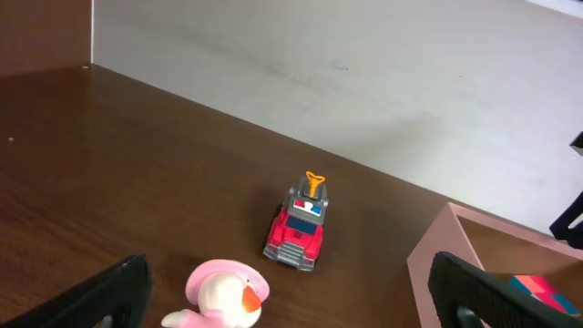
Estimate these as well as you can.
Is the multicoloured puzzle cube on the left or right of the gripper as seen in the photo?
right

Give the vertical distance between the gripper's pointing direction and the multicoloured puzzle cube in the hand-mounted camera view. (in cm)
down by 21.4

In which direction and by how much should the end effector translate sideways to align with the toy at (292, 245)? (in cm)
right by 0.1

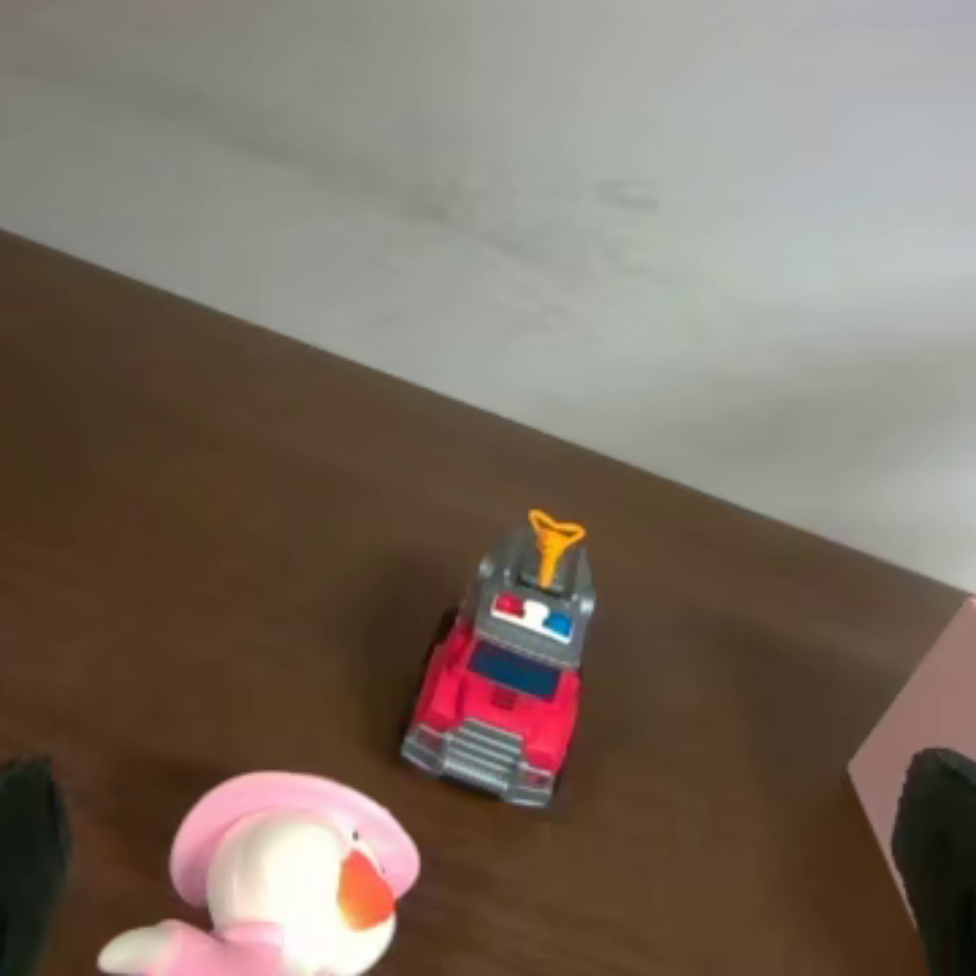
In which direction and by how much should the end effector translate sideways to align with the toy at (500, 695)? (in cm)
right by 0.5

